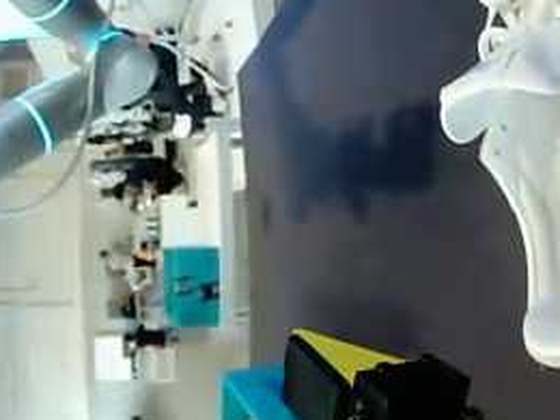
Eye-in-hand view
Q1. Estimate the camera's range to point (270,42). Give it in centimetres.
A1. Roughly 86.7 cm

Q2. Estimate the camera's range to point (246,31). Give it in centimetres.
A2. Roughly 292.5 cm

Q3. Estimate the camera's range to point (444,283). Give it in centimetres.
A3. Roughly 43.0 cm

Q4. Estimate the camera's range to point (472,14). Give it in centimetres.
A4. Roughly 35.7 cm

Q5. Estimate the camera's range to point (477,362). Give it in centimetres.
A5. Roughly 37.6 cm

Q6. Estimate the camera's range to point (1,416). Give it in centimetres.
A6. Roughly 562.8 cm

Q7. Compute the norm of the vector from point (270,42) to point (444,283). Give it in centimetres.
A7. Roughly 61.8 cm

